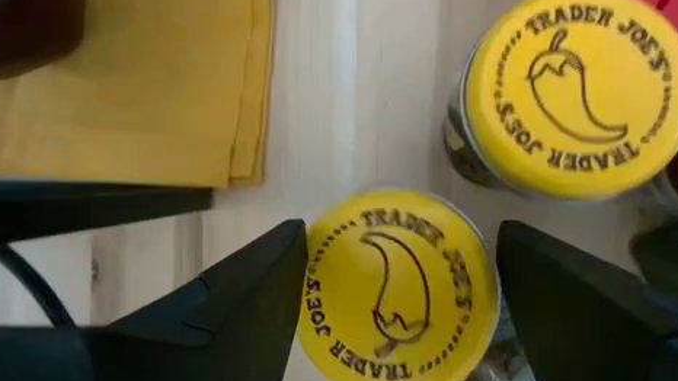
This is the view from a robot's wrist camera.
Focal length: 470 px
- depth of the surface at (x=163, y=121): 0.222 metres
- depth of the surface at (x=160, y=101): 0.222 metres
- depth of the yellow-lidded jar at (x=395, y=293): 0.104 metres
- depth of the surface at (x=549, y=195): 0.105 metres
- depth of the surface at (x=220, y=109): 0.218 metres
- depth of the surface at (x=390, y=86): 0.214 metres
